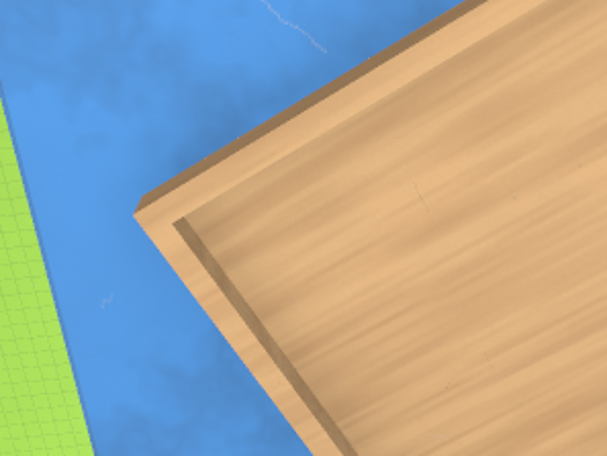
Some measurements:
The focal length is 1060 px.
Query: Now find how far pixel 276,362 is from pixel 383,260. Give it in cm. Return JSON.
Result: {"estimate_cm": 3.7}
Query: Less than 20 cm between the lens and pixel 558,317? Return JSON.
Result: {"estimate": false}
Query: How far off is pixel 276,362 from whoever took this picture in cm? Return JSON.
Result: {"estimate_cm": 26.3}
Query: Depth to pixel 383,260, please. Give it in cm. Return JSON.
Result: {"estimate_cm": 26.1}
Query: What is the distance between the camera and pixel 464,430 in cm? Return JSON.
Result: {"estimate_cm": 27.8}
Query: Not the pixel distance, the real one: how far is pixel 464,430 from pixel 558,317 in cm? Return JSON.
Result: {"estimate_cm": 4.0}
